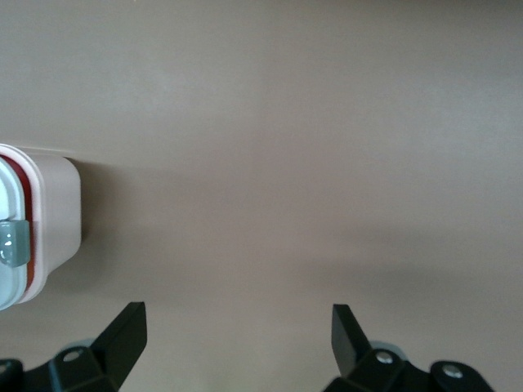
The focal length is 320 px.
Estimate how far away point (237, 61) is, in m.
0.532
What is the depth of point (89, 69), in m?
0.542
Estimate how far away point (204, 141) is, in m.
0.557
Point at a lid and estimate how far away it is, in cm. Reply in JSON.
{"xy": [15, 253], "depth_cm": 41.5}
